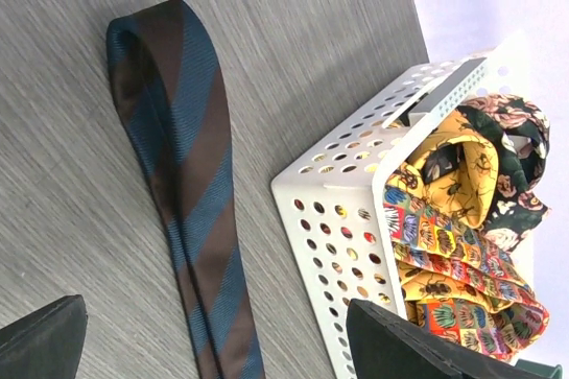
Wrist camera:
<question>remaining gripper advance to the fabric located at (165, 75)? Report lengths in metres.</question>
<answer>0.096 m</answer>
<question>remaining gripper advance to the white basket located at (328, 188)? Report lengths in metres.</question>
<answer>0.105 m</answer>
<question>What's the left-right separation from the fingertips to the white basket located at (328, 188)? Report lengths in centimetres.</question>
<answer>6.2 cm to the right</answer>
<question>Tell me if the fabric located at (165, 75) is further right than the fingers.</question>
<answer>No</answer>
